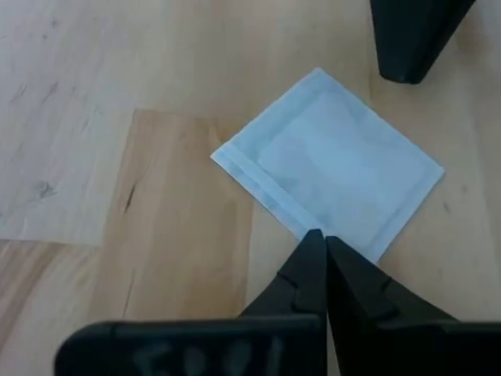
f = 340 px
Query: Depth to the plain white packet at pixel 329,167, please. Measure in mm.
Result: ~108 mm
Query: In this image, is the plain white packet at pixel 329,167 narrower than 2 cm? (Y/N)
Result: N
